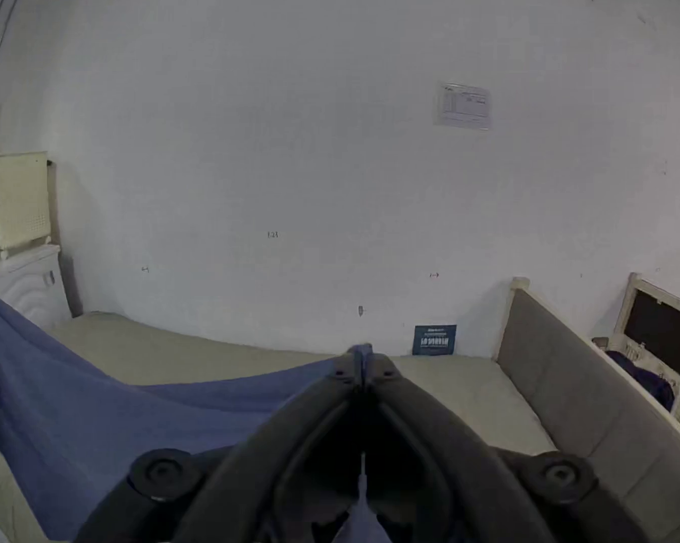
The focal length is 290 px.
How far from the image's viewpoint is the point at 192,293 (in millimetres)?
1138

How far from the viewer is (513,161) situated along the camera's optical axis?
0.884 meters

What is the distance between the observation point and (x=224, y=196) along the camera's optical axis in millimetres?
997

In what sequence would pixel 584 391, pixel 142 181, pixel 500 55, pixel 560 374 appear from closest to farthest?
pixel 584 391, pixel 560 374, pixel 500 55, pixel 142 181

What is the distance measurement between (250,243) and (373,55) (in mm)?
821

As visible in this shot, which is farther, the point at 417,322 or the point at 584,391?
the point at 417,322

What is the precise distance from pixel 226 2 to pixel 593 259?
77.17 inches

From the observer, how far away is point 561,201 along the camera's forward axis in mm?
915

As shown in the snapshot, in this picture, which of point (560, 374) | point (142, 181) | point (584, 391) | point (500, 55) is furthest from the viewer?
point (142, 181)

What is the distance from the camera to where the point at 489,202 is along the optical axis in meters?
0.943

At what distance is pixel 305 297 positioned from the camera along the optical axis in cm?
110.5

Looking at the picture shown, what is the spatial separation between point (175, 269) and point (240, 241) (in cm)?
34.8

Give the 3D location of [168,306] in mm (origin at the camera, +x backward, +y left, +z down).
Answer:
(-1171, 779, 180)

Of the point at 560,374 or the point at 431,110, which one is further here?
the point at 431,110

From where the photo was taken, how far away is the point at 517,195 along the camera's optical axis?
3.033 ft

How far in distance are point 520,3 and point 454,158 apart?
31.31 inches

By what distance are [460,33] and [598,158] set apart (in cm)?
81.3

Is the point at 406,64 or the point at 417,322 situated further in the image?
the point at 417,322

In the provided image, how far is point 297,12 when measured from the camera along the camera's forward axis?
2.460 feet

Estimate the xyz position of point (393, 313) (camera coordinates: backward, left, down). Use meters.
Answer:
(-1.107, -0.206, 0.168)

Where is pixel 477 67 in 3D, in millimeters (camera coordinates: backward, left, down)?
(-777, -494, -732)

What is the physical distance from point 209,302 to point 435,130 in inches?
43.83

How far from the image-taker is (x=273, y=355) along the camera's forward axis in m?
1.110
